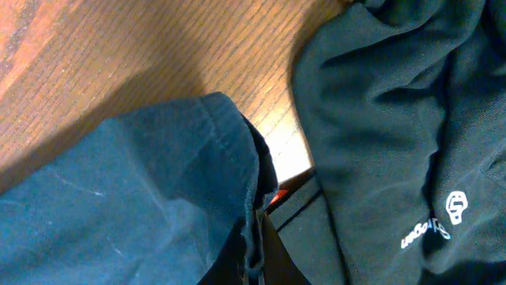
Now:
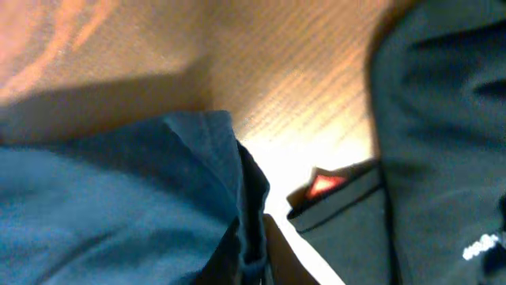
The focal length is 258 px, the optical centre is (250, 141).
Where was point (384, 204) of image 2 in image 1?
[326, 209]
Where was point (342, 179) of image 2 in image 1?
[285, 191]
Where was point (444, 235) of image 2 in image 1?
[380, 230]
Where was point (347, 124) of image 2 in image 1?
[281, 139]
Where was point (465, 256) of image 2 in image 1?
[402, 246]
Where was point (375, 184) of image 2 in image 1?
[315, 191]
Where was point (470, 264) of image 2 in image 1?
[409, 252]
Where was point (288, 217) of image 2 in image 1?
hidden
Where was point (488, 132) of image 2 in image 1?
[395, 134]
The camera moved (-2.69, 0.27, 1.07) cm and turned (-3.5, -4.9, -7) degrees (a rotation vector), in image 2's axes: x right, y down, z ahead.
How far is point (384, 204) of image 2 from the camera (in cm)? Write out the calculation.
Match in image 1: (326, 209)
Lens distortion: small
Without the rotation = (326, 209) rotated by (3.5, 4.9, 7) degrees = (341, 204)
Disparity in x = 341 - 384 = -43 px
Pixels from centre = 341 - 250 = 91 px
Depth = (focal length * move right - pixels from centre * move ahead) / disparity = (258 * (-2.69) - 91 * 1.07) / (-43) = (-694.02 - 97.37) / (-43) = -791.39 / (-43) = 18.4 cm
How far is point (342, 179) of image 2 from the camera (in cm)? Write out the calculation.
Match in image 1: (285, 191)
Lens distortion: small
Without the rotation = (285, 191) rotated by (3.5, 4.9, 7) degrees = (302, 181)
Disparity in x = 302 - 342 = -40 px
Pixels from centre = 302 - 250 = 52 px
Depth = (focal length * move right - pixels from centre * move ahead) / disparity = (258 * (-2.69) - 52 * 1.07) / (-40) = (-694.02 - 55.64) / (-40) = -749.66 / (-40) = 18.7 cm
